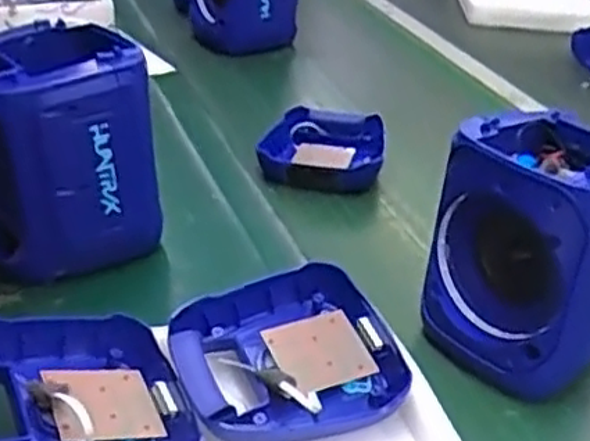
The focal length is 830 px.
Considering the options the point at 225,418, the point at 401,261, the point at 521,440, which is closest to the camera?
the point at 225,418

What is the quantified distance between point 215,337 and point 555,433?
31.3 centimetres

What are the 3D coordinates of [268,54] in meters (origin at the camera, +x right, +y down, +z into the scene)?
(-0.049, -0.314, 1.604)

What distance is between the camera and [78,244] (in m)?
0.90

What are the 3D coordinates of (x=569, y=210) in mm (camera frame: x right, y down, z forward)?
(227, -9, 675)

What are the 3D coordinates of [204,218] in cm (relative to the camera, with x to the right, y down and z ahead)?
(-11.2, -0.2, 104.7)

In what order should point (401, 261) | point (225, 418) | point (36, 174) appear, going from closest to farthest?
point (225, 418)
point (36, 174)
point (401, 261)

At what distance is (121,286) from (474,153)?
0.40m

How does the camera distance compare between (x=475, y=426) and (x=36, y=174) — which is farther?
(x=36, y=174)

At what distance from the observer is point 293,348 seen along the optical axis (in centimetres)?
69.8

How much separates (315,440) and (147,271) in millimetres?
330

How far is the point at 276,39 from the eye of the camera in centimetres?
158.5

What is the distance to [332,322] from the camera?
0.72m

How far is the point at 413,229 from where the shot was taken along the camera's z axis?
105.4 centimetres

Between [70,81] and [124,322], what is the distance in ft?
0.81

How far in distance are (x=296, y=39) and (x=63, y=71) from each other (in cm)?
88.2

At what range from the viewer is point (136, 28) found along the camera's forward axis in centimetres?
160.2

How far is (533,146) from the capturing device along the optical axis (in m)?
0.77

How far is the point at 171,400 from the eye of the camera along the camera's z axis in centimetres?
65.9

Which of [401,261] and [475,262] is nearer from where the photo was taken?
[475,262]

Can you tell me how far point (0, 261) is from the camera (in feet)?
3.04

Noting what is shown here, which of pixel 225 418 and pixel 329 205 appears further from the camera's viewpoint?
pixel 329 205

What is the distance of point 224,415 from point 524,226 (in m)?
0.31
